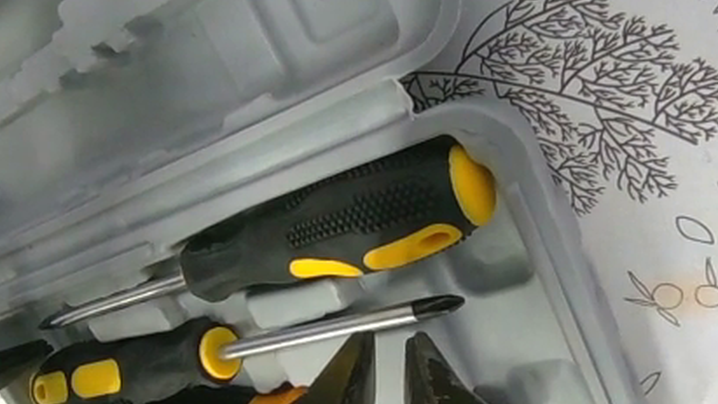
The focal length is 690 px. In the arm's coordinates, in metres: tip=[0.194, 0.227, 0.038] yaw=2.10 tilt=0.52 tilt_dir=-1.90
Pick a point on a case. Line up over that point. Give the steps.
Case: pixel (65, 91)
Going straight down, the gripper lands at: (411, 313)
Error right in the picture ≈ -0.104 m
Error up in the picture ≈ 0.041 m
Picture right, in the arm's axes = (cos(yaw), sin(yaw)) = (cos(2.10), sin(2.10)) = (-0.505, 0.863)
Picture up, in the arm's axes = (-sin(yaw), cos(yaw)) = (-0.863, -0.505)
Move = error right × picture right + error up × picture up = -0.104 × (-0.505, 0.863) + 0.041 × (-0.863, -0.505) = (0.017, -0.110) m
Target = tip + move = (0.194, 0.227) + (0.017, -0.110) = (0.211, 0.117) m
Length of the move = √(0.017² + (-0.110)²) = 0.111 m
Already lined up (within 0.02 m)? 0.111 ≥ 0.02, so no
